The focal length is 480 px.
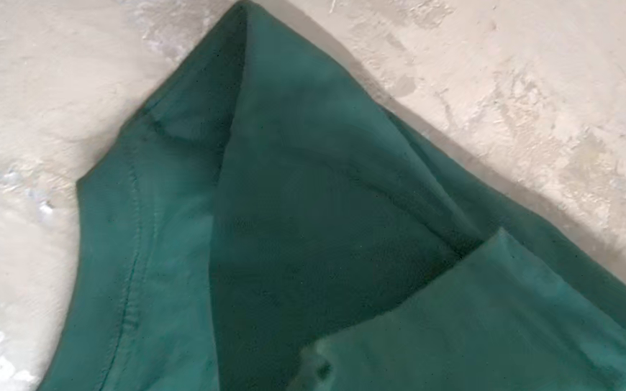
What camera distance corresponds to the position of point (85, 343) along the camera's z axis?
0.682ft

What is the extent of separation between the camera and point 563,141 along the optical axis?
0.975 feet

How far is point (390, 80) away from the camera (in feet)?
0.834

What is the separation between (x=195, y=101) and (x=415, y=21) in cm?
12.5

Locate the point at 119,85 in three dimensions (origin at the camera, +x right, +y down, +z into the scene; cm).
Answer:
(-8.5, -4.6, 20.9)

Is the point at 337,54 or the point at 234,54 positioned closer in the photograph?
the point at 234,54

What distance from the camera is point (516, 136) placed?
0.935 ft

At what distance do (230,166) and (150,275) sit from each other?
57mm

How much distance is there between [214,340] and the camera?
8.23 inches

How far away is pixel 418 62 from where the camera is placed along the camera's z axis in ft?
0.852

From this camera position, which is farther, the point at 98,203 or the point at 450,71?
the point at 450,71

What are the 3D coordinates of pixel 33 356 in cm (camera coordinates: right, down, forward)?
(-11.9, 6.4, 20.5)

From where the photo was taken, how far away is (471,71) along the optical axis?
27.2cm

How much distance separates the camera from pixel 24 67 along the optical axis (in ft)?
0.644

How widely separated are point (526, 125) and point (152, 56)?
0.212 metres

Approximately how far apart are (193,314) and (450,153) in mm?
157

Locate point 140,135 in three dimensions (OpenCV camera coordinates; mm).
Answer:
(-76, -25, 210)

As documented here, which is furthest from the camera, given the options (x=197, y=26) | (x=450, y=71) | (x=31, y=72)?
(x=450, y=71)

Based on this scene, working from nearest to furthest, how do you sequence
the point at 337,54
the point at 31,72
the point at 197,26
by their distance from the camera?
the point at 31,72 → the point at 197,26 → the point at 337,54

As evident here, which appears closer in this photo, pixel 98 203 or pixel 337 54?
pixel 98 203

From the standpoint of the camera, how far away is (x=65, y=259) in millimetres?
207

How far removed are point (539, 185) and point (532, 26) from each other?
88 millimetres

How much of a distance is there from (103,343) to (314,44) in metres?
0.159
